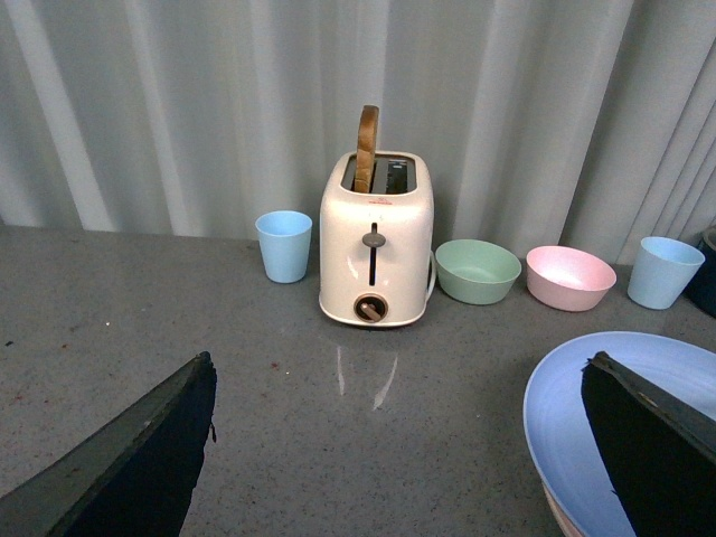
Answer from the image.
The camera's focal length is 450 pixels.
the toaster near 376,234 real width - 0.125 meters.
